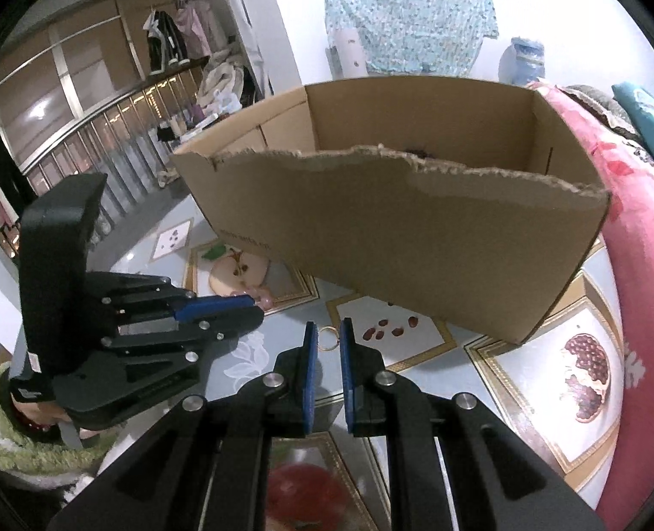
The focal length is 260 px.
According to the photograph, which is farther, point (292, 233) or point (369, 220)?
point (292, 233)

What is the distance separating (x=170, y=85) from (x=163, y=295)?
9.341 feet

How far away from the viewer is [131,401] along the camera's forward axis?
8.1cm

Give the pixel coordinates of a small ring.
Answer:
(328, 338)

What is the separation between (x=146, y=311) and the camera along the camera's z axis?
150 millimetres

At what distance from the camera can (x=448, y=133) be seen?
0.25 meters

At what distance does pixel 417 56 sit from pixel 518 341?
221.4 cm

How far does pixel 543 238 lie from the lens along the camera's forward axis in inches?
3.04

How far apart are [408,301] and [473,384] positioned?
2.71 inches

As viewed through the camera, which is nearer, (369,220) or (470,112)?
(369,220)

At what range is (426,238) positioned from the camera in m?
0.12

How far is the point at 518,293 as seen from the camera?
0.341 ft

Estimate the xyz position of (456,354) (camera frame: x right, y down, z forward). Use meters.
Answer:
(0.080, 0.055, 0.142)

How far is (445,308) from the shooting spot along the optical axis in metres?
0.15

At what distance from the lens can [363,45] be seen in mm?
1555

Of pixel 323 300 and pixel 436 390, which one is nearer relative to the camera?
pixel 436 390

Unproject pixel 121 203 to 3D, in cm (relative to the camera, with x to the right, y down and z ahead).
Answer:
(-192.7, -58.5, 185.9)

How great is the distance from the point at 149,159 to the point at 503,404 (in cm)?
283.3
